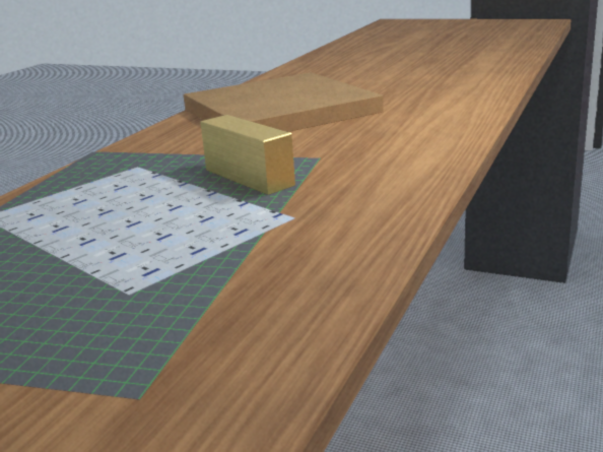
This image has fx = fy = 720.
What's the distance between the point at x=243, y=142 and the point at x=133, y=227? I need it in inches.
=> 6.5
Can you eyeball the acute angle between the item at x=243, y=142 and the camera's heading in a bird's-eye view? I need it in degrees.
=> 38
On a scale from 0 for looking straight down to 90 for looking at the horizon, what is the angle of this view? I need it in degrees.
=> 66
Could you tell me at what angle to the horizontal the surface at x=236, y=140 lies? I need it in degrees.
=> 90
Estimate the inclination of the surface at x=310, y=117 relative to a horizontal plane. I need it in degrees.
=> 90
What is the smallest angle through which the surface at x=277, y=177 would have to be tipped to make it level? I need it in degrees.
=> 90
